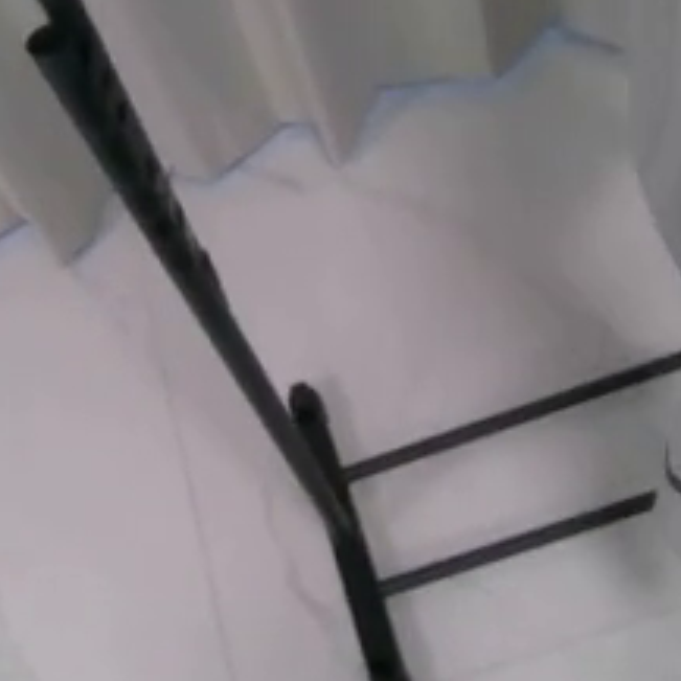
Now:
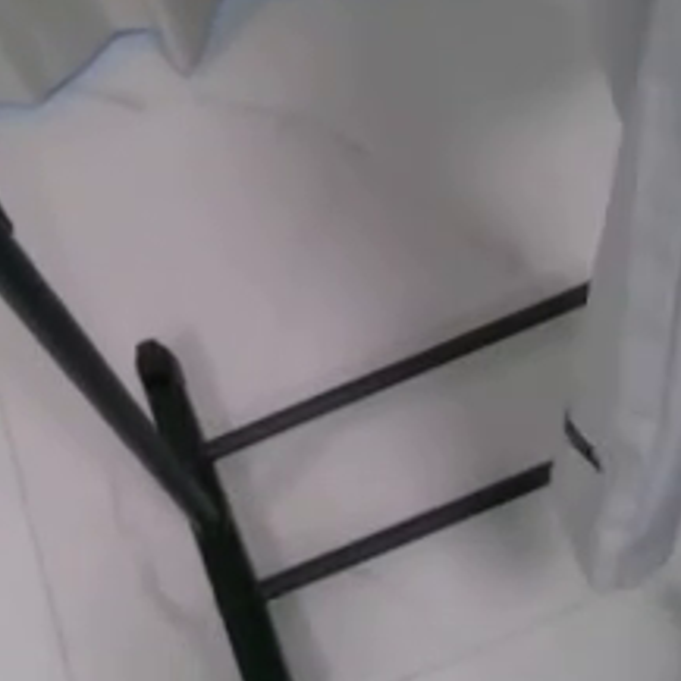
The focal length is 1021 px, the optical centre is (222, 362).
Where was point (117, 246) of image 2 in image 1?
[276, 302]
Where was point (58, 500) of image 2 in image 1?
[221, 506]
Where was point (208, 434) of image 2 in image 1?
[345, 461]
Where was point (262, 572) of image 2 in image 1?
[382, 574]
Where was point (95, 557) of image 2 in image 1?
[250, 553]
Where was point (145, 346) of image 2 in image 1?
[298, 387]
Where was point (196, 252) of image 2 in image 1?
[341, 311]
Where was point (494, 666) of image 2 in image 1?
[568, 661]
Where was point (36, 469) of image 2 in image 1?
[204, 480]
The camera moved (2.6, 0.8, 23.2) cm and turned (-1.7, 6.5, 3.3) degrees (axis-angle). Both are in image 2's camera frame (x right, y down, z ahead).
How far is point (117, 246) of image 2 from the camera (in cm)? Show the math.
Same point in image 1: (276, 302)
Lens distortion: small
Corrected for the turn = (276, 302) rotated by (1.7, -6.5, -3.3) degrees = (156, 272)
Disparity in x = 156 − 117 = 39 px
Pixels from centre = 156 − 222 = -66 px
Depth = (focal length × move right − pixels from centre × move ahead) / disparity = (1021 × 2.6 − (-66) × 23.2) / 39 = (2654.6 − (-1531.2)) / 39 = 4185.8 / 39 = 107.3 cm
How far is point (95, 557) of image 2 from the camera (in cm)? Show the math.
Same point in image 1: (250, 553)
Lens distortion: small
Corrected for the turn = (250, 553) rotated by (1.7, -6.5, -3.3) degrees = (144, 524)
Disparity in x = 144 − 95 = 49 px
Pixels from centre = 144 − 222 = -78 px
Depth = (focal length × move right − pixels from centre × move ahead) / disparity = (1021 × 2.6 − (-78) × 23.2) / 49 = (2654.6 − (-1809.6)) / 49 = 4464.2 / 49 = 91.1 cm
